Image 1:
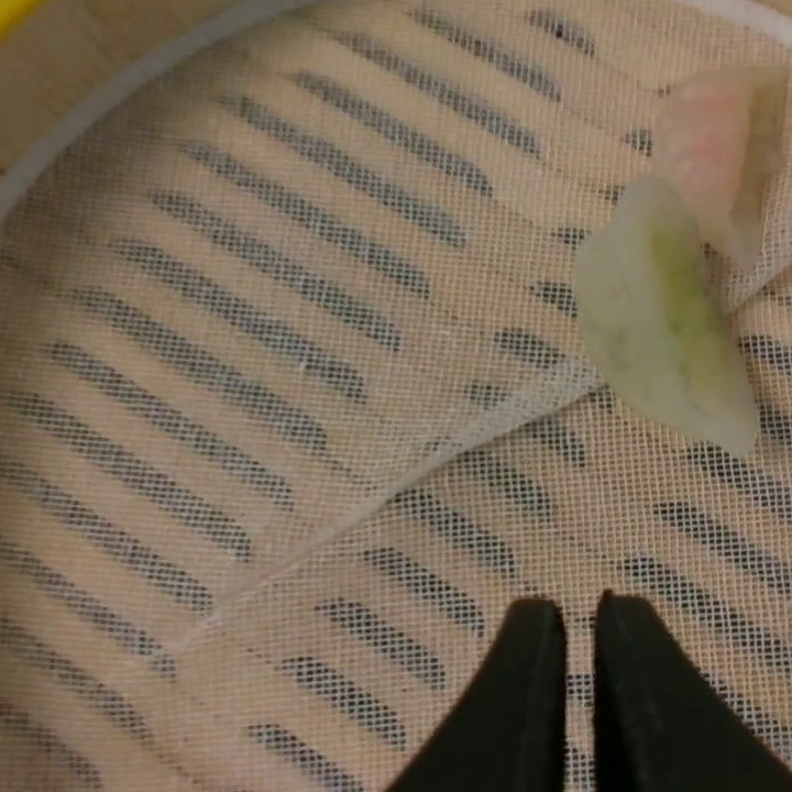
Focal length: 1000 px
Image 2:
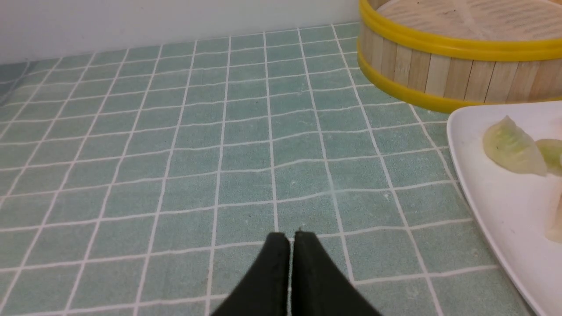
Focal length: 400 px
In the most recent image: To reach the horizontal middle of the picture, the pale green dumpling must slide left.
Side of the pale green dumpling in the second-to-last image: right.
